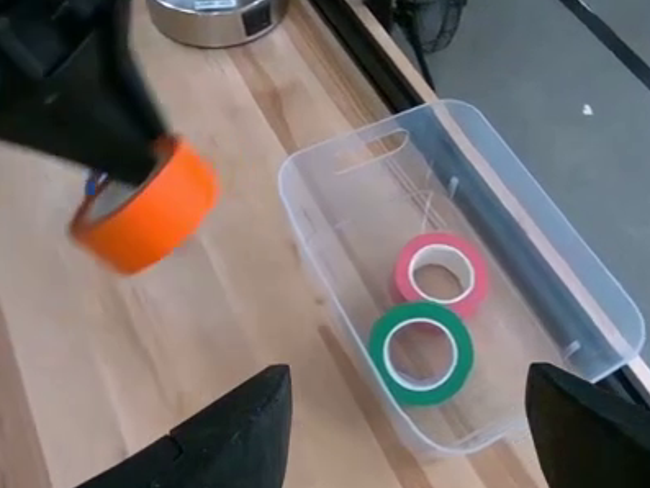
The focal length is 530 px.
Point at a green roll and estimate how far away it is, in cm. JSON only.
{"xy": [413, 392], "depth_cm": 30.6}
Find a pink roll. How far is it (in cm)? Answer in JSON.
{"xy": [439, 249], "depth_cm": 35.2}
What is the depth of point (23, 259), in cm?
36.3
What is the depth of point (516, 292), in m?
0.368
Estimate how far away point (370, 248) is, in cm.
38.3
